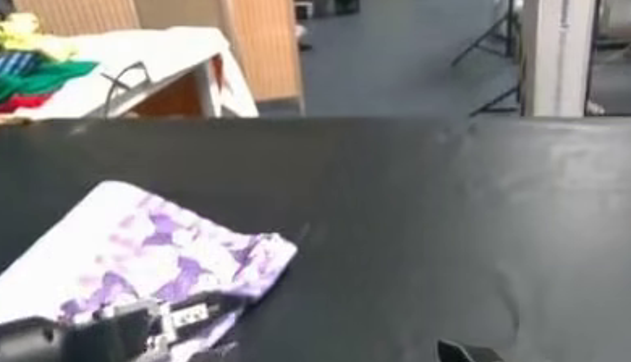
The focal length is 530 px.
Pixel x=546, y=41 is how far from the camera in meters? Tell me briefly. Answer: Maybe 1.23 m.
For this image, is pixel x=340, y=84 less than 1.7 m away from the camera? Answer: No
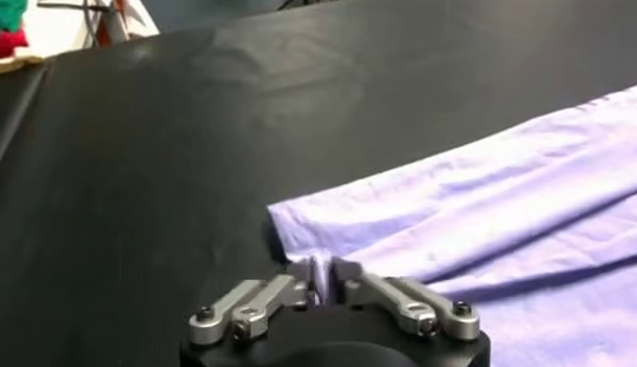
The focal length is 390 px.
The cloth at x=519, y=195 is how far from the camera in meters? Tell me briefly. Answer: Maybe 0.27 m.
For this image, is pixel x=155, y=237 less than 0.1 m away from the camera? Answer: No
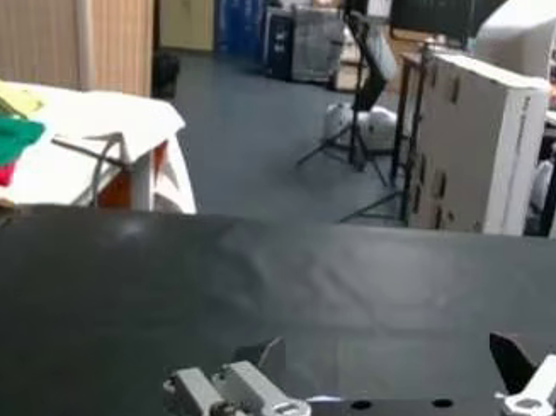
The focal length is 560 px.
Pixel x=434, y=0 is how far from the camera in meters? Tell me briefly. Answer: Maybe 2.06 m.
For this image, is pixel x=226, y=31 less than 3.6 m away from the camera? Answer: No
